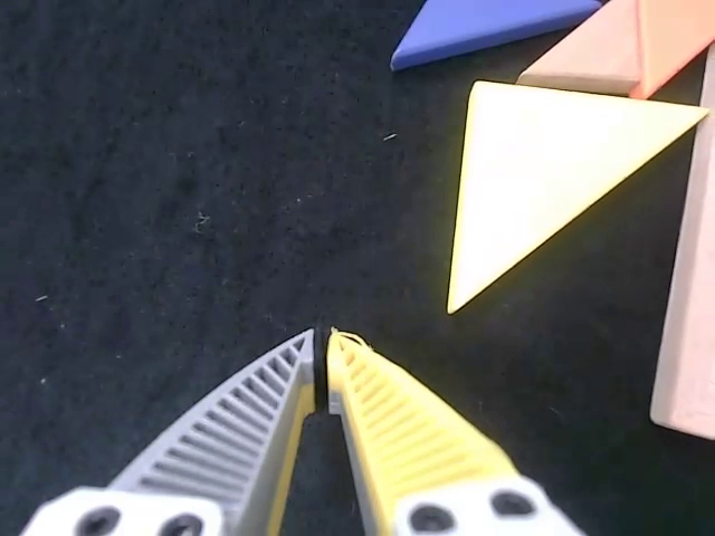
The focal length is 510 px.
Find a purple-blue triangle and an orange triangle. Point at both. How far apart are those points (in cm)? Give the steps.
Purple-blue triangle: at (491, 20), depth: about 15.0 cm
Orange triangle: at (675, 39), depth: about 14.3 cm
Difference in the image plane: about 5.1 cm
Depth difference = 15.0 - 14.3 = 0.7 cm
Distance = sqrt(difference in the image plane^2 + depth difference^2) = sqrt(5.1^2 + 0.7^2) = 5.1 cm
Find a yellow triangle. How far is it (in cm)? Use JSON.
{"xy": [536, 178], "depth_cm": 13.8}
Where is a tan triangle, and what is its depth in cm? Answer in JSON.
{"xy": [582, 70], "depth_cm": 14.7}
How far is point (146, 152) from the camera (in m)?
0.151
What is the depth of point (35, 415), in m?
0.138
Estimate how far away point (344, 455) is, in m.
0.136
